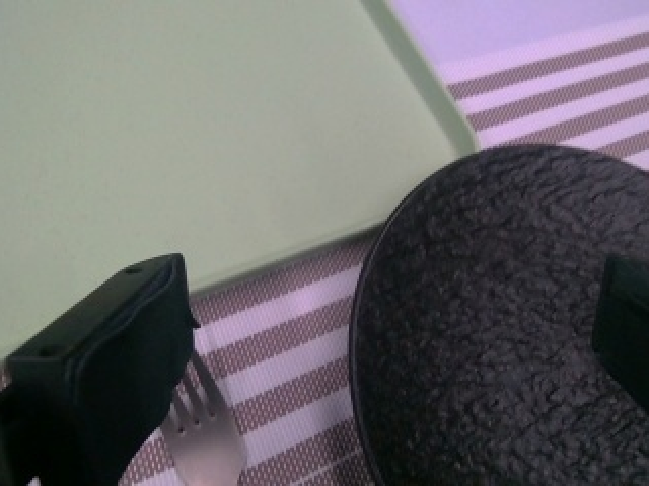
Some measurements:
What distance is the fork seen at [199, 446] from the camera at?
(a) 7 centimeters (b) 5 centimeters (c) 11 centimeters (d) 16 centimeters
d
Of the two, the point at [629, 33] and the point at [258, 454], which is closest to the camera?
(a) the point at [258, 454] (b) the point at [629, 33]
a
What distance separates the fork seen at [199, 446] from the point at [19, 215]?
(a) 8 centimeters (b) 5 centimeters (c) 12 centimeters
c
What's the range from the camera to the point at [149, 246]?
(a) 19 centimeters (b) 9 centimeters
a
How far are the point at [629, 33] and the point at [303, 403] from each other?
(a) 8 centimeters (b) 16 centimeters (c) 4 centimeters (d) 32 centimeters
d
